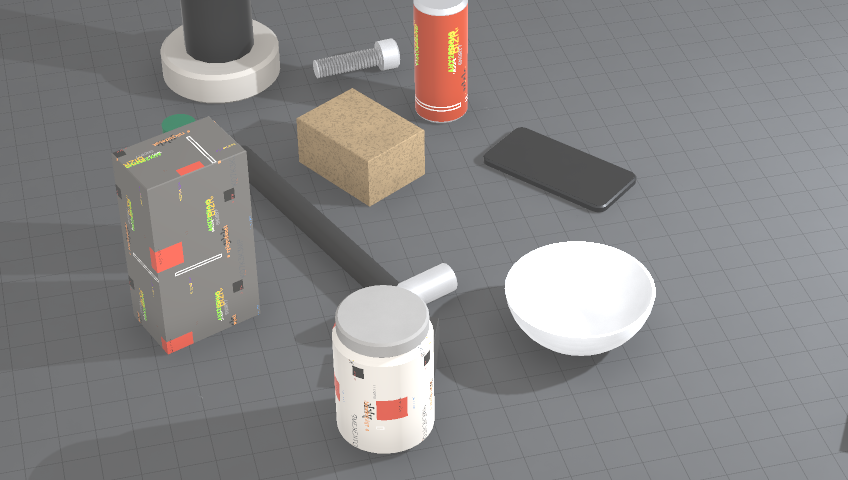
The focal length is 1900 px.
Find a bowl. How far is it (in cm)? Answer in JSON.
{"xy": [579, 296], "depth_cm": 168.4}
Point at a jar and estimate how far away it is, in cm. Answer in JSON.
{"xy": [383, 369], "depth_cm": 147.8}
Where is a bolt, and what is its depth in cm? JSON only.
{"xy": [360, 59], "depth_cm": 196.3}
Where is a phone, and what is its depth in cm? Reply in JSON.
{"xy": [560, 169], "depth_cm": 183.0}
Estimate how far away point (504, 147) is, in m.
1.860
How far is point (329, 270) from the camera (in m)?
1.728
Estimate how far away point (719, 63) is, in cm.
198.6
